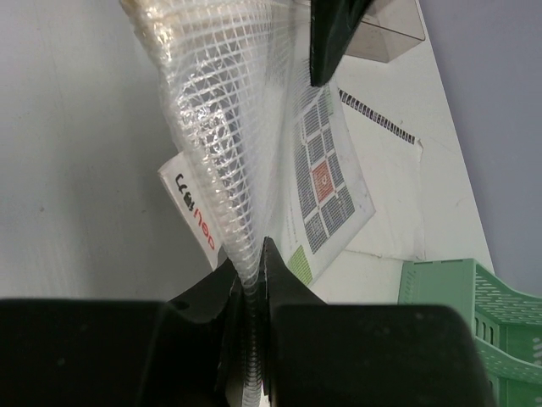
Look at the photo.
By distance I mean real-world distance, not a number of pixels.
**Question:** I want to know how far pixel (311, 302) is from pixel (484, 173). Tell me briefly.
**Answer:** About 62.7 cm apart.

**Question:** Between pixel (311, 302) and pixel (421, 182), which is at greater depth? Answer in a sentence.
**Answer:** Pixel (421, 182) is further away.

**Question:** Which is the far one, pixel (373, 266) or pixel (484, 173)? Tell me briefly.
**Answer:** Pixel (484, 173), by depth.

